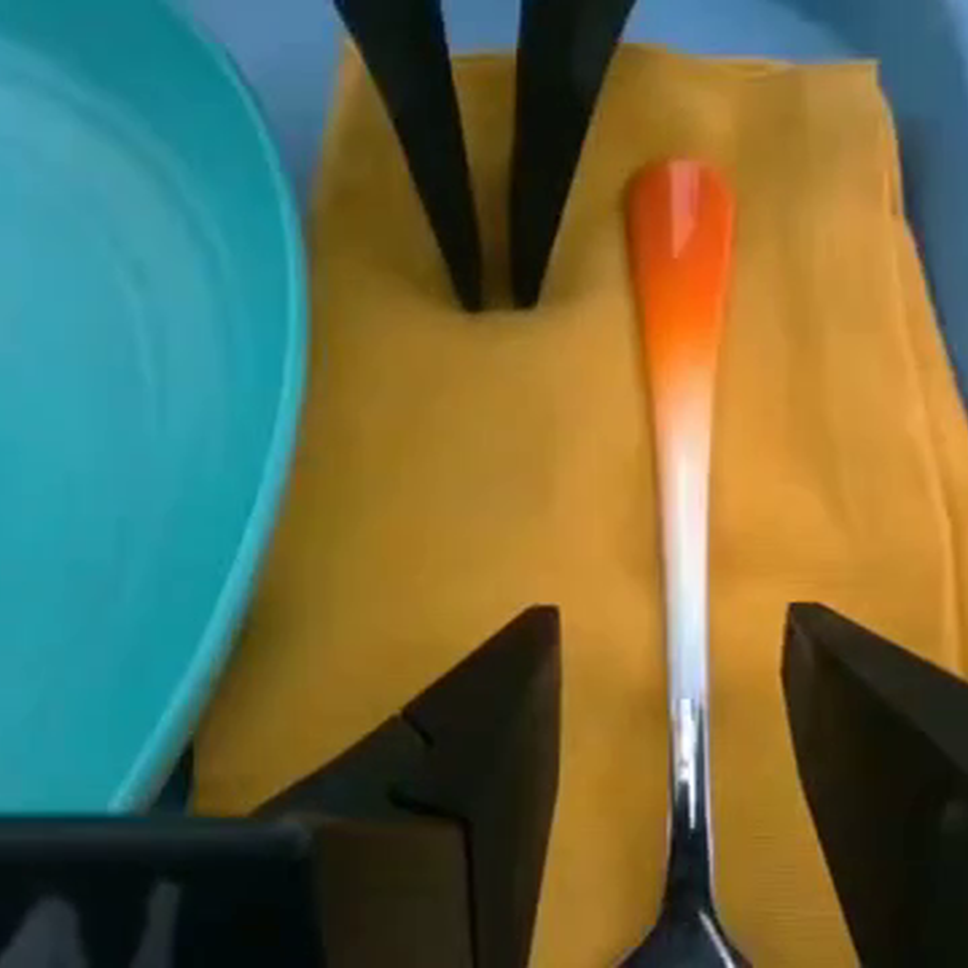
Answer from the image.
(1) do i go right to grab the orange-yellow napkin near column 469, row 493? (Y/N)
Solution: N
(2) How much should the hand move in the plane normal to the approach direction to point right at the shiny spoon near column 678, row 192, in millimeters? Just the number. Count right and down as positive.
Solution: [8, -50]
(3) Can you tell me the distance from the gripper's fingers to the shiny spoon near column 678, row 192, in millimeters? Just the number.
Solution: 97
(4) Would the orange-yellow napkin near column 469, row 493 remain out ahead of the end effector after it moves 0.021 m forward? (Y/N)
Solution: Y
